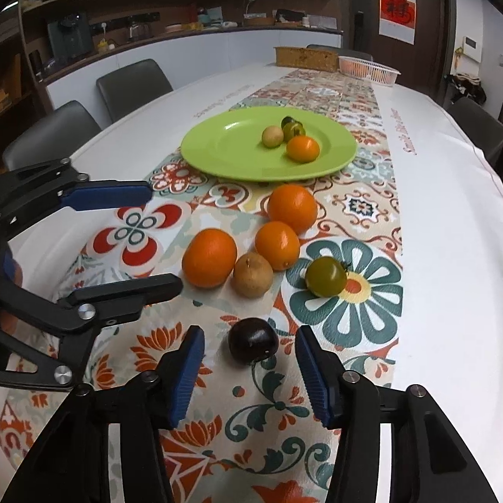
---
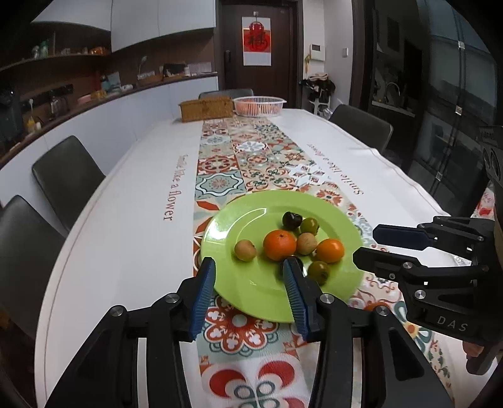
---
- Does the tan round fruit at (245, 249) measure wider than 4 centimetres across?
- No.
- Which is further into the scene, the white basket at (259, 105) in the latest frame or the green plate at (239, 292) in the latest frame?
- The white basket.
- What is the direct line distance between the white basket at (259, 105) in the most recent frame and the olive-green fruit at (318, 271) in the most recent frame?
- Approximately 85.1 centimetres.
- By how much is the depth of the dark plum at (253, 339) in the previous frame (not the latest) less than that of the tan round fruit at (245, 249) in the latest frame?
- 10.4 centimetres.
